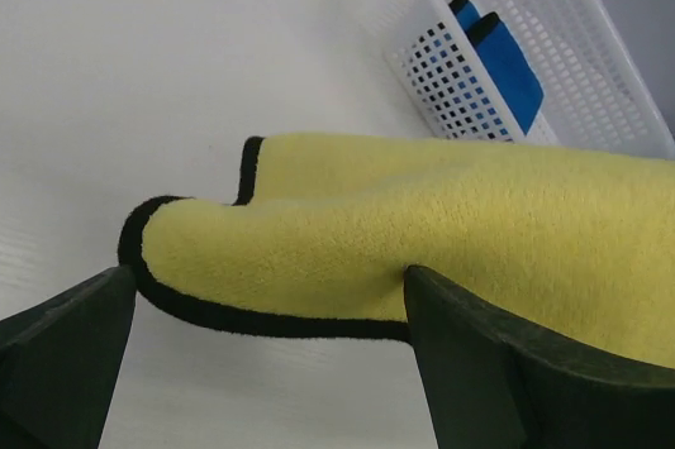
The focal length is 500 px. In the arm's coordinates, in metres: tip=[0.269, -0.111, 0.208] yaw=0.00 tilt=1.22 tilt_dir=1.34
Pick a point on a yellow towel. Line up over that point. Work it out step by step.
Yellow towel: pixel (567, 238)
Spot straight below the gripper: (269, 277)
Gap right in the picture ≈ 0.075 m
Gap up in the picture ≈ 0.010 m
Picture right, in the arm's axes = (cos(yaw), sin(yaw)) = (cos(0.00), sin(0.00)) = (1.000, 0.000)
Picture up, in the arm's axes = (-sin(yaw), cos(yaw)) = (0.000, 1.000)
Move = gap right * picture right + gap up * picture up = 0.075 * (1.000, 0.000) + 0.010 * (0.000, 1.000) = (0.075, 0.010) m
New position = tip + move = (0.269, -0.111) + (0.075, 0.010) = (0.344, -0.101) m
Length of the move = sqrt(0.075^2 + 0.010^2) = 0.076 m
Lined up before moving (within 0.02 m)? 0.076 >= 0.02, so no
